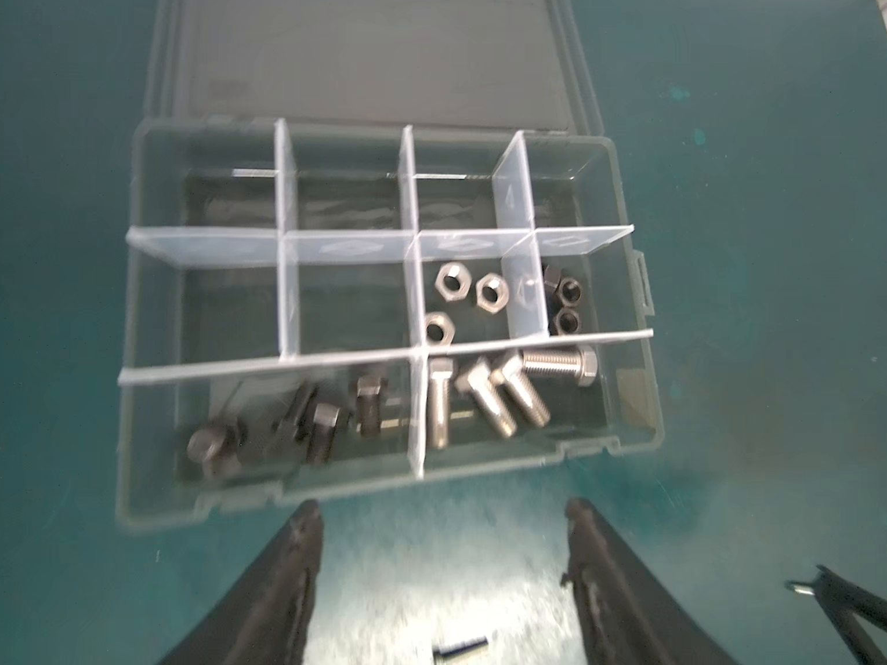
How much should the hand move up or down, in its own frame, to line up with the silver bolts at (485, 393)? Down by 7.3 centimeters.
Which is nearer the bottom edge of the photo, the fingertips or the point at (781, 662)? The point at (781, 662).
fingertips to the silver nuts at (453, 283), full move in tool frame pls Right by 1.0 centimeters, then down by 2.4 centimeters, then forward by 19.4 centimeters.
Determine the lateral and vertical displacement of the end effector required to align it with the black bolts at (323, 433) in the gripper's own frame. Left by 6.8 centimeters, then down by 7.9 centimeters.
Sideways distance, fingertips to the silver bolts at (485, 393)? Right by 3.0 centimeters.
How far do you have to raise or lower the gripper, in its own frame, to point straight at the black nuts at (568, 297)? Down by 3.8 centimeters.
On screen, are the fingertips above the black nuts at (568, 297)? No.
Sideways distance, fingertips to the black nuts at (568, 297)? Right by 9.7 centimeters.
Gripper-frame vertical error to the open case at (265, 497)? Down by 8.0 centimeters.
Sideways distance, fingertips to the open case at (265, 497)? Left by 8.7 centimeters.
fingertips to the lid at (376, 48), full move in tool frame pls Left by 4.8 centimeters, then up by 11.9 centimeters, then forward by 29.5 centimeters.
